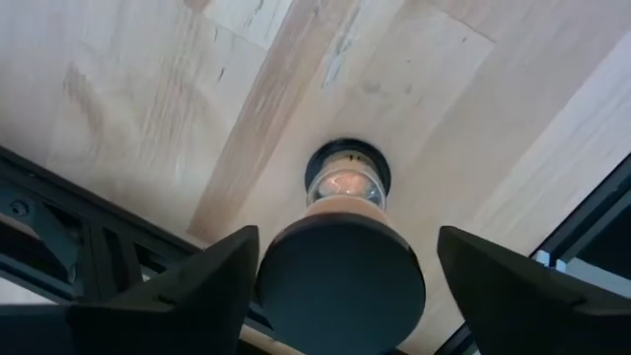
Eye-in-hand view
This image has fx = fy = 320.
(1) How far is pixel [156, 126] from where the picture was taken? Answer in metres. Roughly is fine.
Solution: 0.18
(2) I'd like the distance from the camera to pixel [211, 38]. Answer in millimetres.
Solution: 159
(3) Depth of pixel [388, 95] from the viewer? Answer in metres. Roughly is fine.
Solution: 0.16
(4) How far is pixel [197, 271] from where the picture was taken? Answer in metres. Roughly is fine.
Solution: 0.07
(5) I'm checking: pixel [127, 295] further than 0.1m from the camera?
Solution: no
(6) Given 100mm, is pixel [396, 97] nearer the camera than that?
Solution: no
